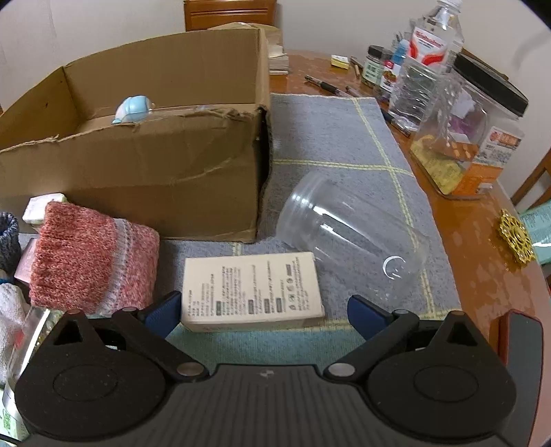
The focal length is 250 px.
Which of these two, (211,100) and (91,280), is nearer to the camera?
(91,280)

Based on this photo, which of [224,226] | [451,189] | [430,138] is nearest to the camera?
[224,226]

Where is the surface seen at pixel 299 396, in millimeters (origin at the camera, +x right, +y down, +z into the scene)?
(7, 35, 47)

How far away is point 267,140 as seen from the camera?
0.376 ft

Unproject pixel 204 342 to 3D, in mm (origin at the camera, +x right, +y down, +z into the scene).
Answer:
(-38, 66, 144)

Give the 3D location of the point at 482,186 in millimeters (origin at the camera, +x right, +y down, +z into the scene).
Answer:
(247, -56, 212)

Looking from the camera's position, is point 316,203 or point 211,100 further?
point 211,100

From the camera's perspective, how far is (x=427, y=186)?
0.237 meters

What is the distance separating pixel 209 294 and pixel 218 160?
0.230ft

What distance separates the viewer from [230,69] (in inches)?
10.21

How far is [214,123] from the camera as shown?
101 millimetres

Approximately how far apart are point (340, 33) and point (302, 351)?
1247 millimetres

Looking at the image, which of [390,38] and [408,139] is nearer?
[408,139]

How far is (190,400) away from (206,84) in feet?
1.078

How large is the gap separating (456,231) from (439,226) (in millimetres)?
24

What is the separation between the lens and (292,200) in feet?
0.498

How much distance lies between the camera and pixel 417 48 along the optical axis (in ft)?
0.706

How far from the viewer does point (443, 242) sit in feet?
0.642

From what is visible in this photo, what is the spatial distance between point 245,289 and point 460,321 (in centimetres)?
10.7

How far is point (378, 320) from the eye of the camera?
9.8cm

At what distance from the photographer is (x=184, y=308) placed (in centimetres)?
12.6

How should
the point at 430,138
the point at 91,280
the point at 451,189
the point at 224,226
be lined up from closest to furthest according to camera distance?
the point at 91,280 < the point at 224,226 < the point at 451,189 < the point at 430,138

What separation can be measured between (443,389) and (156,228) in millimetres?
175
